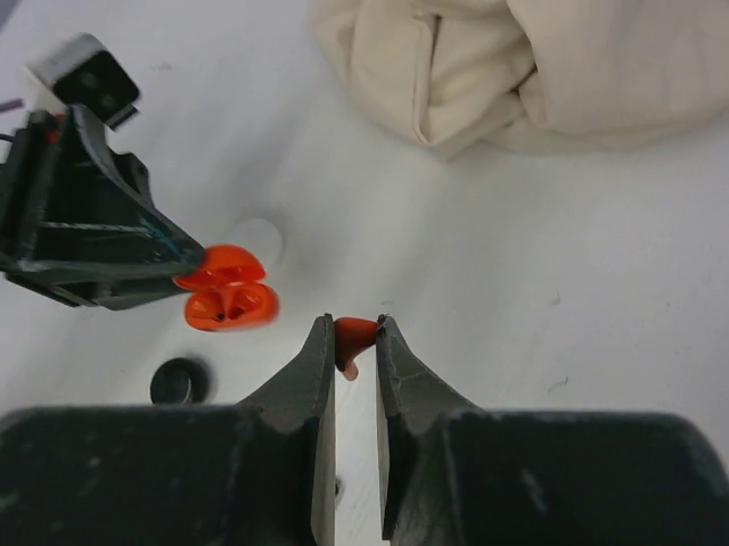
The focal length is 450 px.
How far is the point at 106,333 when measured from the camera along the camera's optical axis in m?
0.405

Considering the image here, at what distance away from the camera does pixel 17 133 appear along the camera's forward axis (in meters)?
0.231

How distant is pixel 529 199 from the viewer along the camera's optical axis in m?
0.340

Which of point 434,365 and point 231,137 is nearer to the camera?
point 434,365

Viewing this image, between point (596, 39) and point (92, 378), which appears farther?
point (92, 378)

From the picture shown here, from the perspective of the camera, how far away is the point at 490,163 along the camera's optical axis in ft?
1.162

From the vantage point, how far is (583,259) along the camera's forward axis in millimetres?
321

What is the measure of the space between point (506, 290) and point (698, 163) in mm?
165

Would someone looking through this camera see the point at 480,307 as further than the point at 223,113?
No

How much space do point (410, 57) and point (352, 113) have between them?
3.68 inches

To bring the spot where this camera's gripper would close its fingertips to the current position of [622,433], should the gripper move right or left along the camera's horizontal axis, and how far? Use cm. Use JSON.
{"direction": "right", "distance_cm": 2.2}

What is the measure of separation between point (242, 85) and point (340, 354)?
0.377 metres

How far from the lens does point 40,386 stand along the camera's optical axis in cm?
41.0

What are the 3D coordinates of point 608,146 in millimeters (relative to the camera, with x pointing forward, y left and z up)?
(311, -173, 91)

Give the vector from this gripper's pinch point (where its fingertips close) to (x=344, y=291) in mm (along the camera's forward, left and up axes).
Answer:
(210, 14, 3)

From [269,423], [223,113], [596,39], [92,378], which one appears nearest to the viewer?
[269,423]

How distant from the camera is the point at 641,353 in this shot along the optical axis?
0.977 feet

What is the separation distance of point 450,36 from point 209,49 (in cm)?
27.7

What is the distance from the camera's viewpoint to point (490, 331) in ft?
1.066

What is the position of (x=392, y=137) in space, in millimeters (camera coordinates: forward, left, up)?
(381, -24, 118)

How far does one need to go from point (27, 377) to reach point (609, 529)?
517 millimetres

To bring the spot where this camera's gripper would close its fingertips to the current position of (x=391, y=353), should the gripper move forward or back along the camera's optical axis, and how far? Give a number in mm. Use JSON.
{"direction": "back", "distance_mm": 41}

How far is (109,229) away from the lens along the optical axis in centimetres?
21.8

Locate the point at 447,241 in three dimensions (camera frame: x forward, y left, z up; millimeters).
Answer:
(348, -65, 26)

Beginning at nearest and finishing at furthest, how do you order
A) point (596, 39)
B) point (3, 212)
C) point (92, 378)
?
point (3, 212)
point (596, 39)
point (92, 378)

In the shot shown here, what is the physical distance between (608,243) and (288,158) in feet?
0.889

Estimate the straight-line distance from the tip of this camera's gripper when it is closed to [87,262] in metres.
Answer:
0.153
